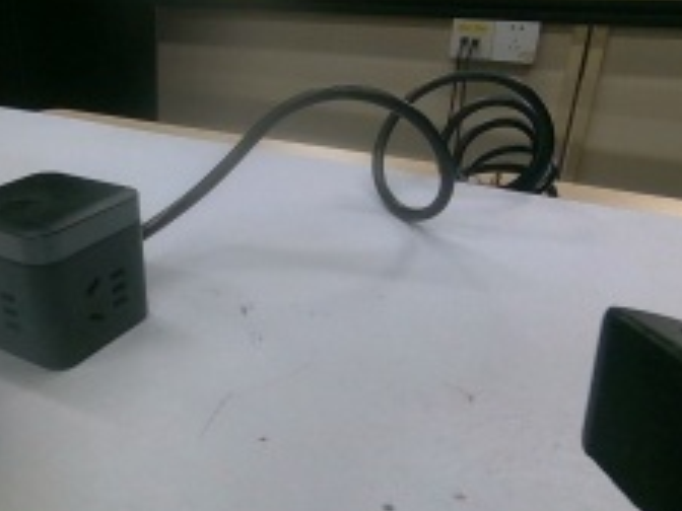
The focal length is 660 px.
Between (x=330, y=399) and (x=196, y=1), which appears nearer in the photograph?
(x=330, y=399)

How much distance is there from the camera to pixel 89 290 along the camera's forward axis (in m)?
0.24

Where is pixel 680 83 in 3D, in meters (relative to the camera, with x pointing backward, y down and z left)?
(-1.397, -0.324, -0.632)

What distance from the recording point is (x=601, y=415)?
86 mm

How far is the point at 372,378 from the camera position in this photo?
0.814 feet

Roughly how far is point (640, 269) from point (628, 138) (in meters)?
1.22

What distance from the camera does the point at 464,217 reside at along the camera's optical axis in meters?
0.40

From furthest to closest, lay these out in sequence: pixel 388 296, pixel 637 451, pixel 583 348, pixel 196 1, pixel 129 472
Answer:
pixel 196 1 > pixel 388 296 > pixel 583 348 > pixel 129 472 > pixel 637 451

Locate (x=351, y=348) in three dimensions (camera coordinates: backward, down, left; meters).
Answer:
(-0.267, 0.037, -0.003)

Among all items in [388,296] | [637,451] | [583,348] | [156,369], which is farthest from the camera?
[388,296]

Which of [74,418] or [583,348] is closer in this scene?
[74,418]

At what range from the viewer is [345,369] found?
0.828ft

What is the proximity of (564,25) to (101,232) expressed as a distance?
136.4 centimetres

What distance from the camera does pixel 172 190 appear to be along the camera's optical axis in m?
0.43

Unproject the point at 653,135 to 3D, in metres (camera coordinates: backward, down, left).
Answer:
(-1.449, -0.236, -0.608)

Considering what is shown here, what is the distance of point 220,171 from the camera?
1.068 feet

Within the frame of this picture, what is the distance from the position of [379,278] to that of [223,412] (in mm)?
125

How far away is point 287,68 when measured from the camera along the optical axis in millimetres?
1620

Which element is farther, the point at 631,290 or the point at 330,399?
the point at 631,290

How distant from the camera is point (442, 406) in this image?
0.779 ft

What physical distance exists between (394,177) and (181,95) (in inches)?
55.44

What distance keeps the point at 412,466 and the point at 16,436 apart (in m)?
0.13

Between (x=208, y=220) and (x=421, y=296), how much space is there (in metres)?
0.14
